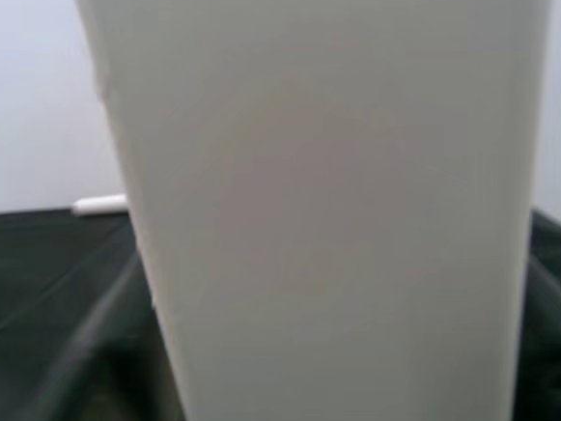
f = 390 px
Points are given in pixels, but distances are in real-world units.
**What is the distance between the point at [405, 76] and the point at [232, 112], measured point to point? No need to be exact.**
Around 1 in, point to point.

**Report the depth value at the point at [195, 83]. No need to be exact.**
Its depth is about 2 in.

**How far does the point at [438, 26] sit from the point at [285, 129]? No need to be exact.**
1 in

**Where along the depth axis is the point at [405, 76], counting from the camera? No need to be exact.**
The camera is 2 in from the point at [405, 76].

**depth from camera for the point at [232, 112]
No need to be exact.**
Roughly 2 in.

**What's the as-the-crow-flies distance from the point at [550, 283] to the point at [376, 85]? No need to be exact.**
Somewhere around 2 in.

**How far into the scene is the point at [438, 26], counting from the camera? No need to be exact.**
It's 2 in away.

